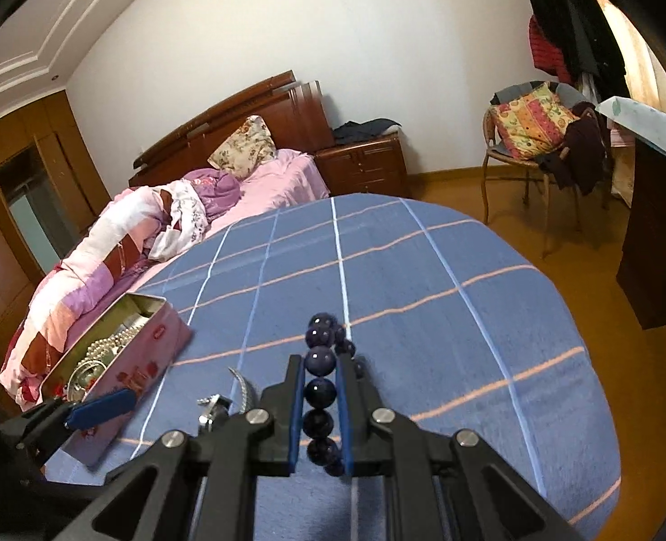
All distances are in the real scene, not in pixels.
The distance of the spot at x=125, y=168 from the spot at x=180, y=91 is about four feet.
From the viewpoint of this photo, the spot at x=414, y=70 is five feet away.
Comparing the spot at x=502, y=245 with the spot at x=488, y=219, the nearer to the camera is the spot at x=502, y=245.
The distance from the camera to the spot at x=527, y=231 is four feet.
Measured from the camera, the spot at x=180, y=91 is six feet away.
